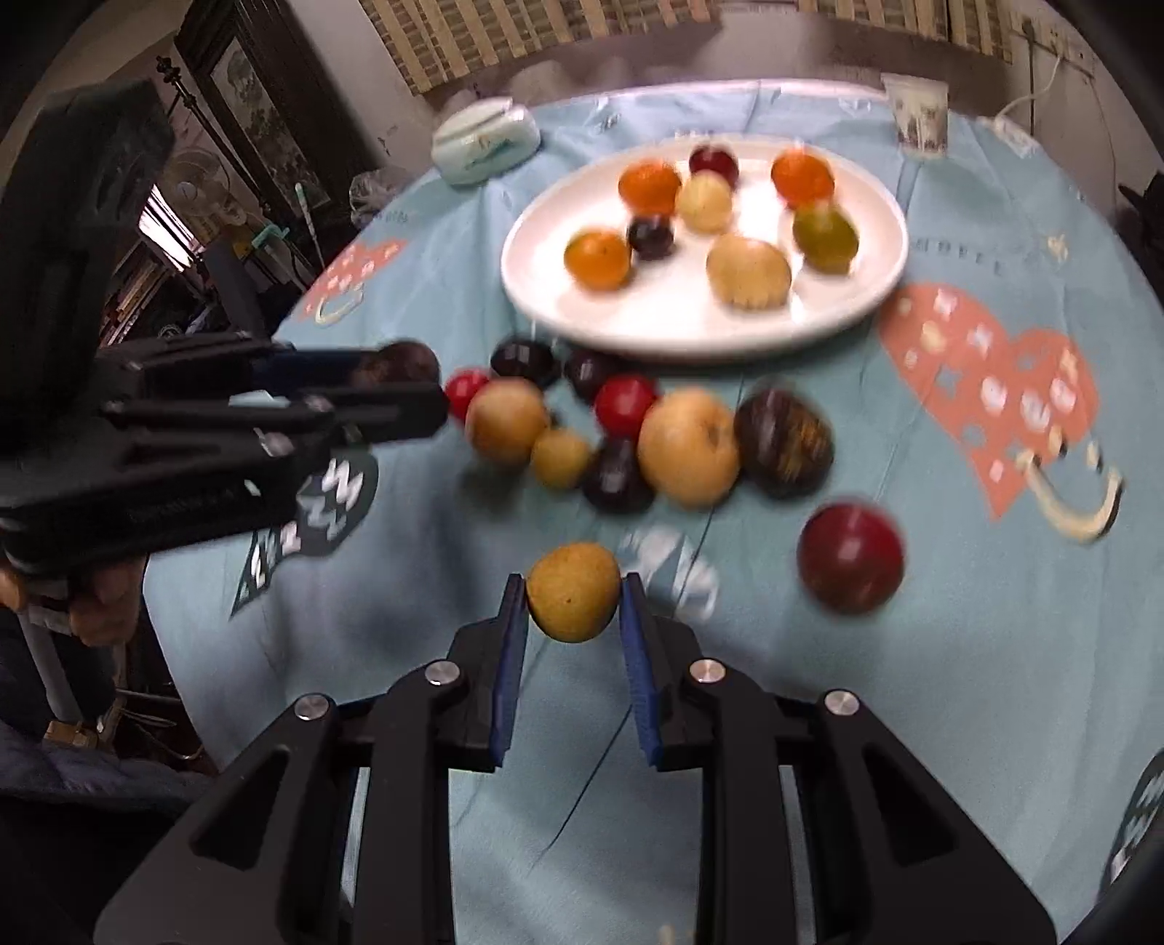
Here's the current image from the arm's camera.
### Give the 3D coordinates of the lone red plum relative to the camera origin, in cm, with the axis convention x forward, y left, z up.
11.9, -8.5, -2.6

